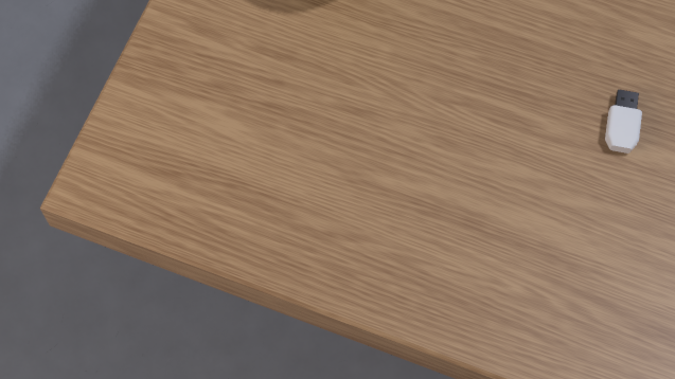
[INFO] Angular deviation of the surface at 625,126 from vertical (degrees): 90
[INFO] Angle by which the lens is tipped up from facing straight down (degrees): 23
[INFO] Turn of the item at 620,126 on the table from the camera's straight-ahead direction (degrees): 11
